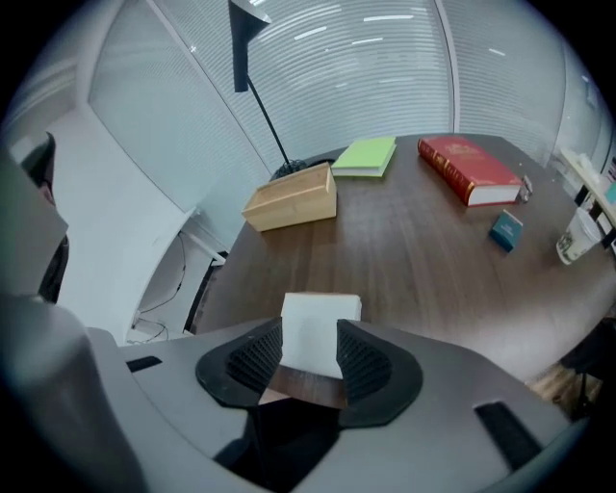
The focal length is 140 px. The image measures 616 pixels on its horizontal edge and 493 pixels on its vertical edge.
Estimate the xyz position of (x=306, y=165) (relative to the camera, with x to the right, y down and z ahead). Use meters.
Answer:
(-0.009, -0.335, 0.547)

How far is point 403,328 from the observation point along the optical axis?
6.24 inches

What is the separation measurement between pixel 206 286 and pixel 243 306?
1.752 metres

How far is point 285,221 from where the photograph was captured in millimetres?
359

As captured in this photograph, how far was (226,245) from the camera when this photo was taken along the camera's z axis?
157.9 cm

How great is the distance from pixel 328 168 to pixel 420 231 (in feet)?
0.822

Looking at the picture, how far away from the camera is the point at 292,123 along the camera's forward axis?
1.936 ft

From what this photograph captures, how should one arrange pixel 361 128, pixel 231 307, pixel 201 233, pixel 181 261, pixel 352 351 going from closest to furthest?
pixel 352 351 < pixel 231 307 < pixel 361 128 < pixel 181 261 < pixel 201 233

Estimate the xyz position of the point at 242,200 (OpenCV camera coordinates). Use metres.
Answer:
(-0.516, -0.361, 1.041)

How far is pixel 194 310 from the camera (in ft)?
4.486

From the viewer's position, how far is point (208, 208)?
1.122 m

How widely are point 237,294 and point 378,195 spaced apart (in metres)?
0.400

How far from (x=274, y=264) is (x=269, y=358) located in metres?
0.233

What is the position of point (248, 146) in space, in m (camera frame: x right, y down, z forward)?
(-0.343, -0.577, 0.703)

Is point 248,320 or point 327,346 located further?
point 248,320

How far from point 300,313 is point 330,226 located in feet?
0.653

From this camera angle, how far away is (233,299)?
0.300 meters

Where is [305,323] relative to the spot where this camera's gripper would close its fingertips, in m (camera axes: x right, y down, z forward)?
(0.003, 0.039, 0.059)

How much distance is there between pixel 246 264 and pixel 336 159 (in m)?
0.477

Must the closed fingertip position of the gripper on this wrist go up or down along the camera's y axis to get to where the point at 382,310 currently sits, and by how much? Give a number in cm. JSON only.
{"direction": "down", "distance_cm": 3.7}

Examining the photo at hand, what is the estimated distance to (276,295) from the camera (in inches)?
10.48

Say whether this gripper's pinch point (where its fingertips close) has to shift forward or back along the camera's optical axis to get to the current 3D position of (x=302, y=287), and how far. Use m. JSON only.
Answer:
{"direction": "forward", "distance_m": 0.149}

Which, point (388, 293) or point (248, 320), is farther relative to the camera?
point (248, 320)

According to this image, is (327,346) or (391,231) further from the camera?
(391,231)

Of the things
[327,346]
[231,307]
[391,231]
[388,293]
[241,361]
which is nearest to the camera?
[241,361]

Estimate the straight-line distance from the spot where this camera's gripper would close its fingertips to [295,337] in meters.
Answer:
0.079

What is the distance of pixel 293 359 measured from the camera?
0.476 ft
